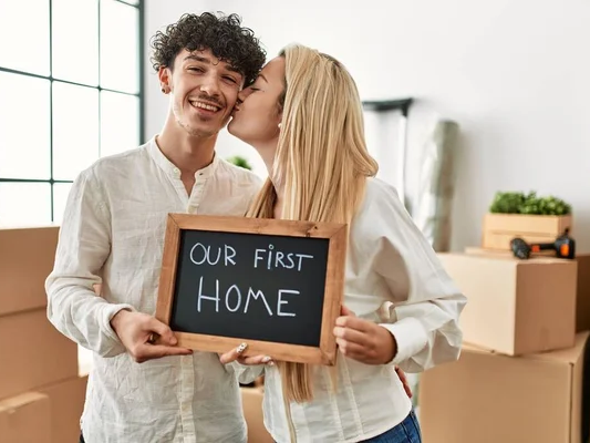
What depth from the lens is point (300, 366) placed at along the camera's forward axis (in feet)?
3.37

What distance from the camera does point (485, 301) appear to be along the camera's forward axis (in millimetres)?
2050

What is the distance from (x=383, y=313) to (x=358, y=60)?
2.31 meters

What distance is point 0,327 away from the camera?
1.58m

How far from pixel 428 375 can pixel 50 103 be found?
2.25m

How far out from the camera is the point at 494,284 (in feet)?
6.63

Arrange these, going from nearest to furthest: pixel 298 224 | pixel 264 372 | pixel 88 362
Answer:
pixel 298 224 → pixel 264 372 → pixel 88 362

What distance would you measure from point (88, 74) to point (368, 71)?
1.49 meters

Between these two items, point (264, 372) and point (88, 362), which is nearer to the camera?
point (264, 372)

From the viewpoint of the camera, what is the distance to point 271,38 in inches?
138

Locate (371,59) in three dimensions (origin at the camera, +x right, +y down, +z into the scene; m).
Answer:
(0.38, -0.81, 3.17)

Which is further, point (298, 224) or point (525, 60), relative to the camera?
point (525, 60)

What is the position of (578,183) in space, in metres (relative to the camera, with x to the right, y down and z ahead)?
(1.18, -0.16, 2.63)

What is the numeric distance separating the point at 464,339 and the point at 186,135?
51.5 inches

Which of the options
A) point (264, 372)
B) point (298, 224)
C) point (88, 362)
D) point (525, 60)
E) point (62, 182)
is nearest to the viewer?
point (298, 224)

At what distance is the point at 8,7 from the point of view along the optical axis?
115 inches

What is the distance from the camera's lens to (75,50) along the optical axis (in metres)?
3.30

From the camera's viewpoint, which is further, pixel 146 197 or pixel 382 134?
pixel 382 134

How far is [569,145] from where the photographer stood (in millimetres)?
2640

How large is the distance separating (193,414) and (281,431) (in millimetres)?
221

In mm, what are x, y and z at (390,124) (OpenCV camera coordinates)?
(470, -478, 3124)

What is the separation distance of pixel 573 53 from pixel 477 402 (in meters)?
1.50

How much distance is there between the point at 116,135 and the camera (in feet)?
11.9
